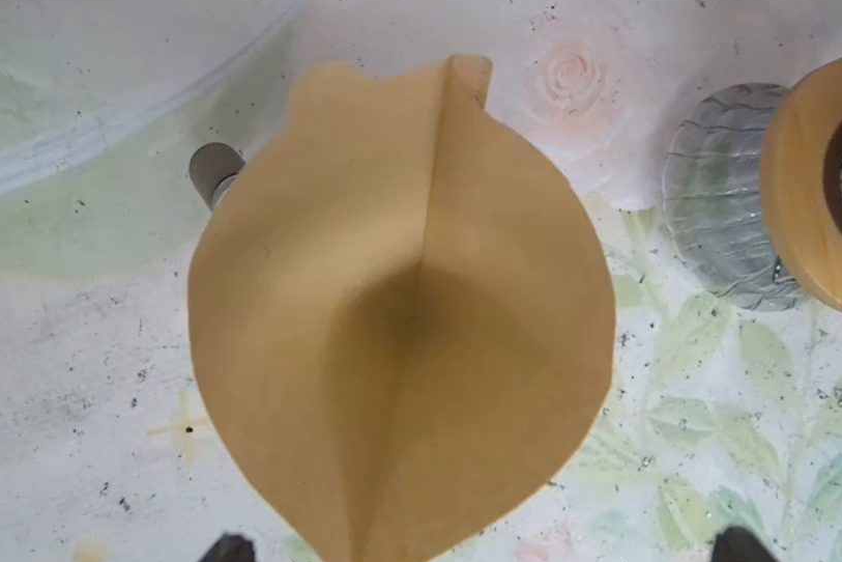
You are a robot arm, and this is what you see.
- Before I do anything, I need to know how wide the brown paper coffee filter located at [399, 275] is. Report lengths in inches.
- 3.5 inches
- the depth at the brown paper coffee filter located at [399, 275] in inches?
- 8.0 inches
